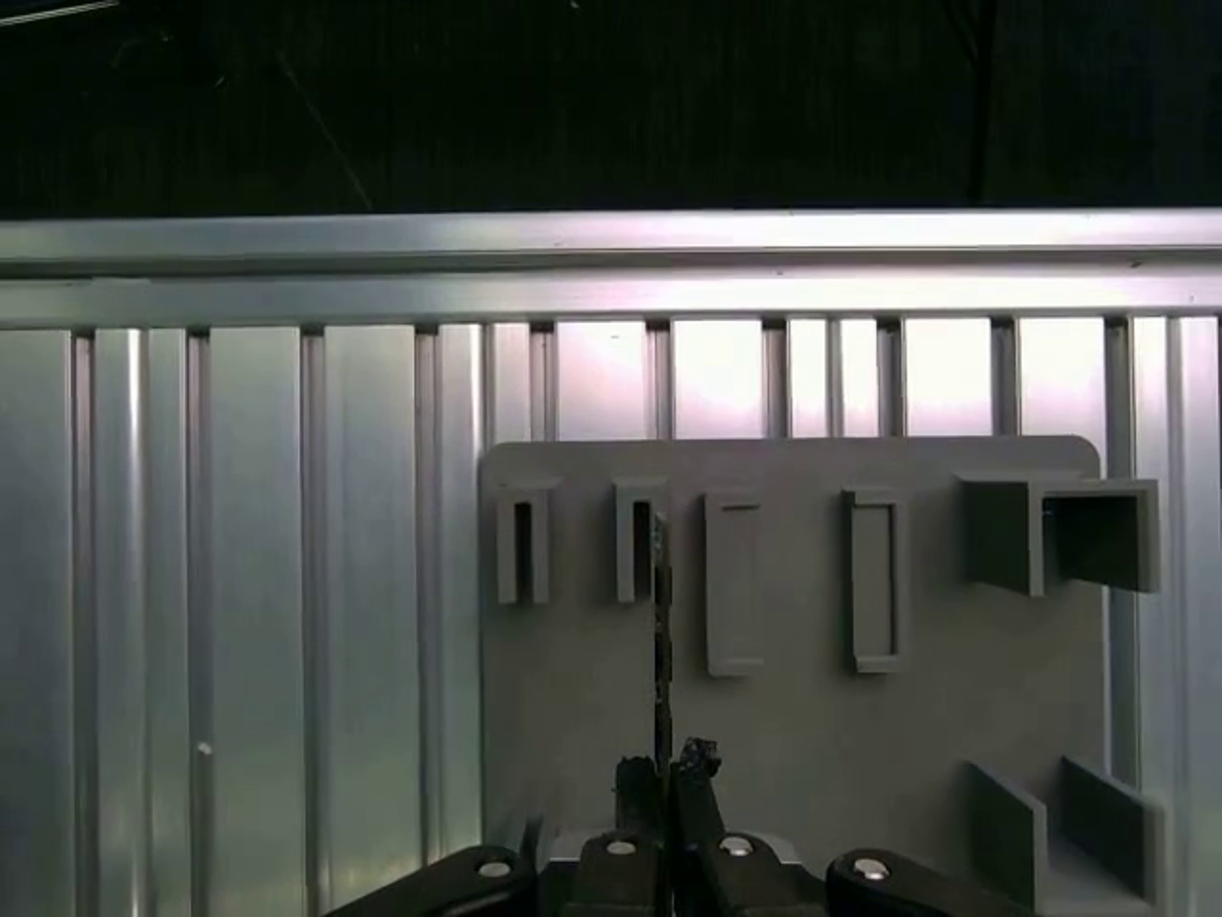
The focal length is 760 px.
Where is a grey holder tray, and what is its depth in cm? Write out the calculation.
Position in the image: (888, 610)
Opposite edges: (484, 677), (1102, 677)
Span in the image = 1102 - 484 = 618 px
Real span: about 20.9 cm
Distance = focal length * real span / span in the image = 760 * 20.9 / 618 = 25.7 cm
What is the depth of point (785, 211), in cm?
26.0
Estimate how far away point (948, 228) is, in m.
0.260
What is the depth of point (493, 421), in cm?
26.0
